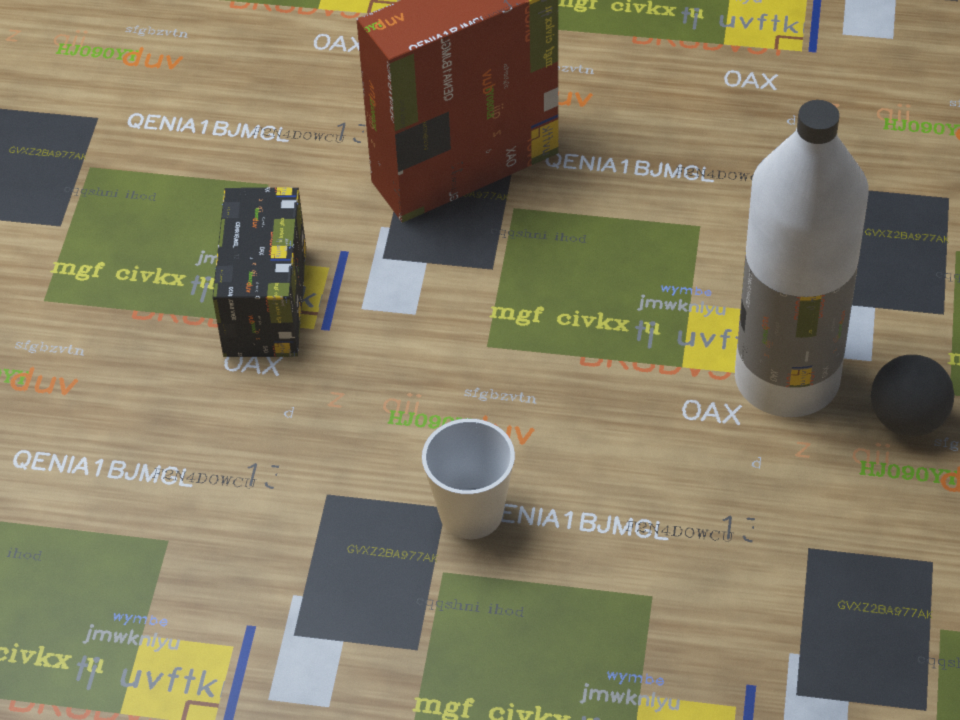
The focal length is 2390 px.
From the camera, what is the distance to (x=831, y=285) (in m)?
1.839

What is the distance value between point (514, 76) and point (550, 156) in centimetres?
12.5

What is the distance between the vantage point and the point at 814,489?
1.919 meters

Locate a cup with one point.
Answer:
[469, 468]

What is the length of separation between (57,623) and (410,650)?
0.278 m

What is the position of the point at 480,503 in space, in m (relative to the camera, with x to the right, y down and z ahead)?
(0.000, 0.111, 1.847)

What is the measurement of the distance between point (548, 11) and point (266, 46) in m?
0.353

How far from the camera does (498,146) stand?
2.103 meters

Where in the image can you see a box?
(457, 95)

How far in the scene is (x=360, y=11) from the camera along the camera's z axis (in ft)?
7.471

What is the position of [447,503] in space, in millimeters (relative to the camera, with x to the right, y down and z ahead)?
(-25, 112, 1854)

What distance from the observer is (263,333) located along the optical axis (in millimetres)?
1993

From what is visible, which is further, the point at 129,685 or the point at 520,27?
the point at 520,27

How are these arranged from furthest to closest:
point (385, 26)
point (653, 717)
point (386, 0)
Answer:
point (386, 0) → point (385, 26) → point (653, 717)

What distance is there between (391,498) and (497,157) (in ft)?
1.172

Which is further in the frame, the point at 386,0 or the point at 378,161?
the point at 386,0

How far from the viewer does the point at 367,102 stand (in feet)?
6.729

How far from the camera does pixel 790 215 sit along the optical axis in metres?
1.782

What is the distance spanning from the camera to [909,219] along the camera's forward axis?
2.095 m
